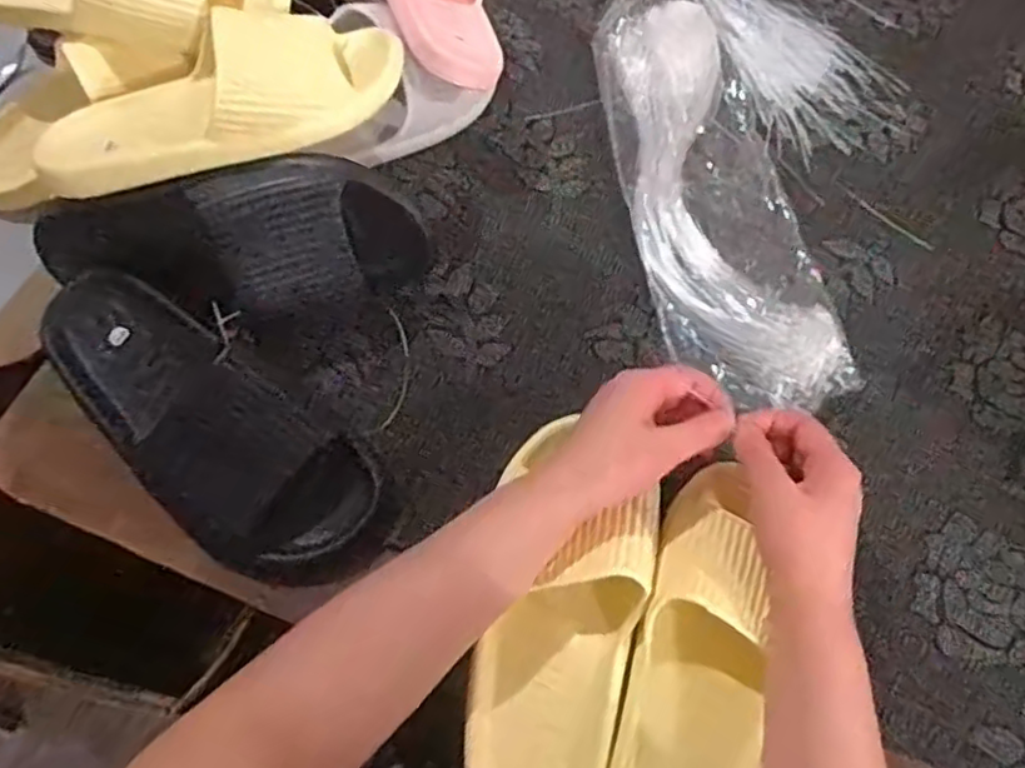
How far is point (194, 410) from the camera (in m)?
0.524
